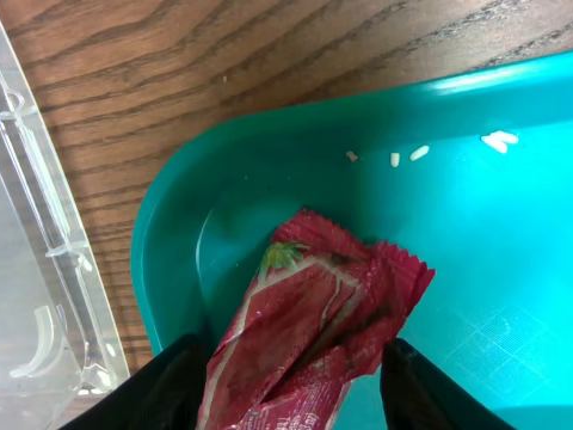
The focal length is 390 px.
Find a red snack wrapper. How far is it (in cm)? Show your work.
Position in the image: (337, 288)
Edge pixels: (240, 309), (367, 373)
Size in the image = √((367 − 240)² + (373 − 309)²) = 142 px
True size ≈ 3.8 cm
Depth = focal length × true size / size in the image = 390 × 3.8 / 142 = 10.4 cm
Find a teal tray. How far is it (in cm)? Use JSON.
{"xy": [538, 225], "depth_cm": 10.2}
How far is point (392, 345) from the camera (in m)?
0.088
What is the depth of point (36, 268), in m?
0.145
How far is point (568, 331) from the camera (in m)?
0.109
